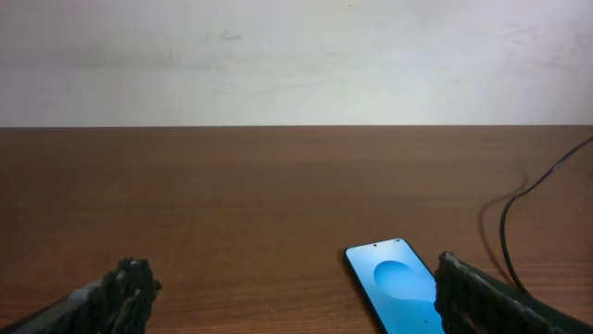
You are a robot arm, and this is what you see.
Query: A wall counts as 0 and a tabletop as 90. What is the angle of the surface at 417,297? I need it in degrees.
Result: 88
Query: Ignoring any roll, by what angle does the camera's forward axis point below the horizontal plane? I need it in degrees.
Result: 31
